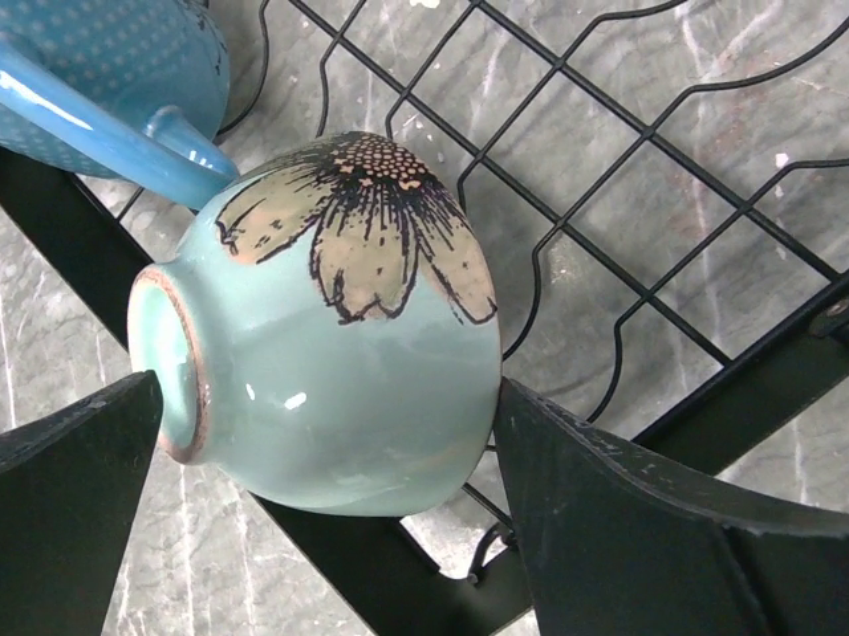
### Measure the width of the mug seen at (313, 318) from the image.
8.5 centimetres, roughly.

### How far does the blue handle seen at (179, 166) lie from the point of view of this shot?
The depth is 17.7 centimetres.

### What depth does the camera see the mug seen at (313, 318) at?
Somewhere near 12.4 centimetres.

